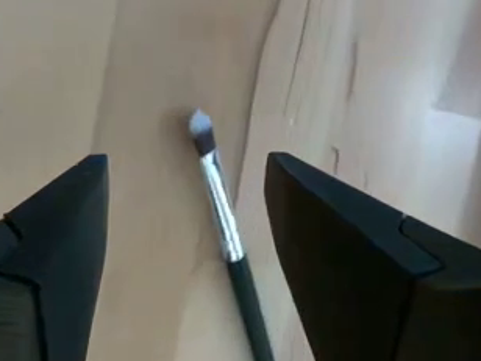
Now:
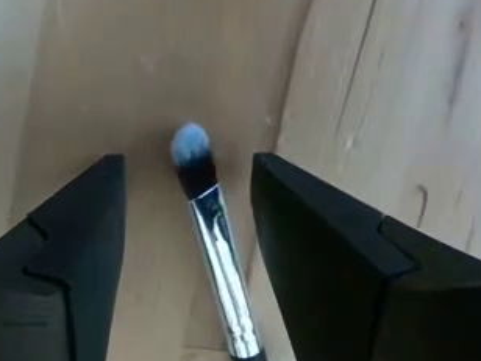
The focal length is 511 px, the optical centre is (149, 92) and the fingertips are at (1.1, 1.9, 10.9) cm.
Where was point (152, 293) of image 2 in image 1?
[176, 222]
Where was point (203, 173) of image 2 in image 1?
[208, 139]
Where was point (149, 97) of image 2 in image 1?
[172, 90]
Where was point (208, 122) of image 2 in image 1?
[208, 107]
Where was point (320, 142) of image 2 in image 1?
[275, 121]
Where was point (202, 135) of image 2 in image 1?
[207, 118]
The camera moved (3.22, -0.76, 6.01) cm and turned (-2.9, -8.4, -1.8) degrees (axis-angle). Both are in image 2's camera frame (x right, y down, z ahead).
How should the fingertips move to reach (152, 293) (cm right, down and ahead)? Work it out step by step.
Same point in image 1: (176, 222)
Lens distortion: small
Without the rotation = (176, 222) rotated by (2.9, 8.4, 1.8) degrees = (248, 199)
Parallax in x = 248 - 152 = 96 px
Pixels from centre = 248 - 149 = 99 px
Depth = (focal length * move right - pixels from centre * move ahead) / parallax = (511 * 3.22 - 99 * 6.01) / 96 = (1645.42 - 594.99) / 96 = 1050.43 / 96 = 10.9 cm
Right of the camera = (x - centre x) * depth / focal length = (152 - 149) * 10.9 / 511 = 0.1 cm
Down from the camera = (y - centre y) * depth / focal length = (293 - 92) * 10.9 / 511 = 4.3 cm
From the fingertips = (right, down, depth) - fingertips = (0.1, 4.3, 10.9) - (1.1, 1.9, 10.9) = (-1.0, 2.4, 0.0) cm
Is that point where the fingertips would close? no
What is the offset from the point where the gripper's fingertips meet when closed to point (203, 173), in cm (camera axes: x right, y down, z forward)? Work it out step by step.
Same point in image 1: (208, 139)
Lens distortion: small
Without the rotation = (208, 139) rotated by (2.9, 8.4, 1.8) degrees = (284, 117)
Parallax in x = 284 - 203 = 81 px
Pixels from centre = 284 - 149 = 135 px
Depth = (focal length * move right - pixels from centre * move ahead) / parallax = (511 * 3.22 - 135 * 6.01) / 81 = (1645.42 - 811.35) / 81 = 834.07 / 81 = 10.3 cm
Right of the camera = (x - centre x) * depth / focal length = (203 - 149) * 10.3 / 511 = 1.1 cm
Down from the camera = (y - centre y) * depth / focal length = (173 - 92) * 10.3 / 511 = 1.6 cm
From the fingertips = (right, down, depth) - fingertips = (1.1, 1.6, 10.3) - (1.1, 1.9, 10.9) = (0.0, -0.3, -0.6) cm
Is that point where the fingertips would close? yes
